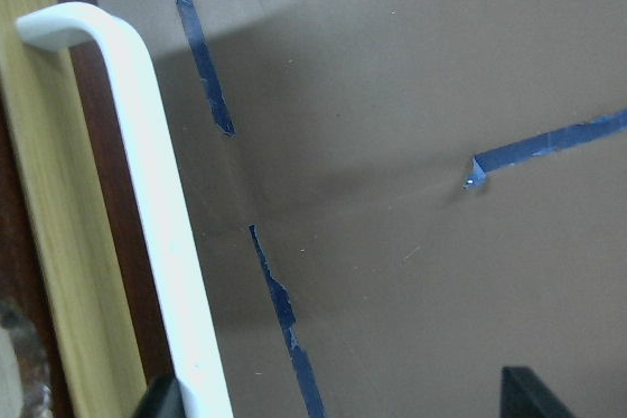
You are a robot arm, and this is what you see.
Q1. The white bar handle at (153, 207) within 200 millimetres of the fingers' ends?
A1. yes

